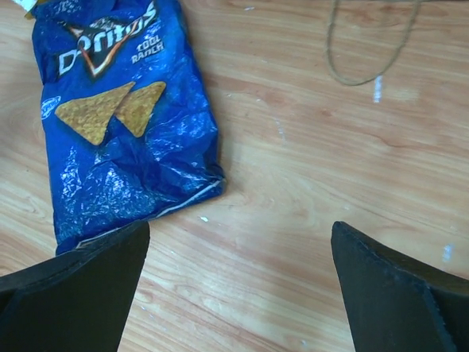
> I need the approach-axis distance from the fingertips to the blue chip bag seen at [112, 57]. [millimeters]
The blue chip bag seen at [112, 57] is 218 mm ahead.
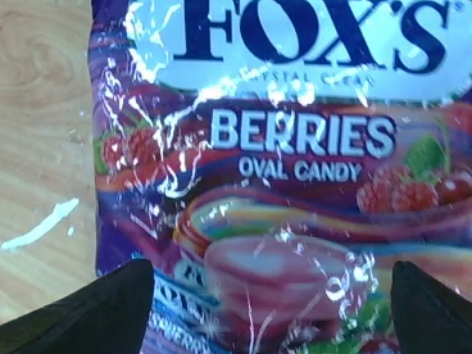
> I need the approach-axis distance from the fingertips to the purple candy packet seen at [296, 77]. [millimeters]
The purple candy packet seen at [296, 77] is 36 mm ahead.
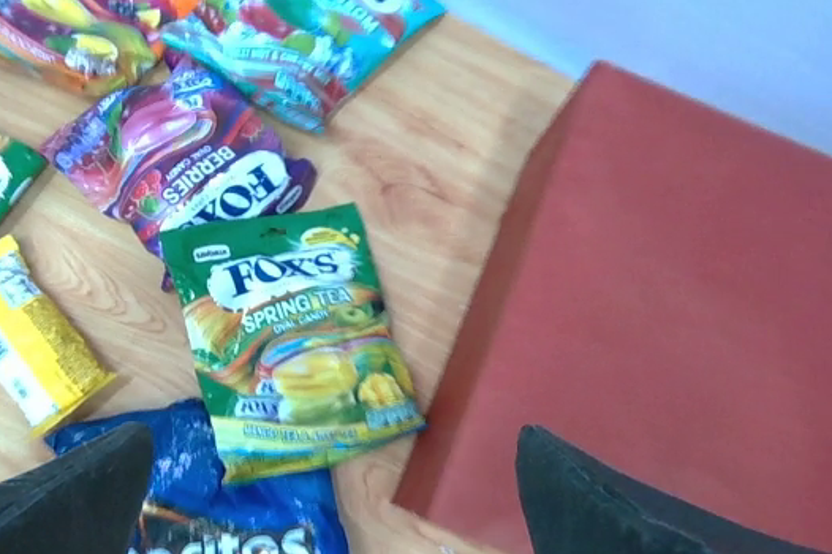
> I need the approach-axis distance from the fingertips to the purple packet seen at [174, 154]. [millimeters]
The purple packet seen at [174, 154] is 271 mm ahead.
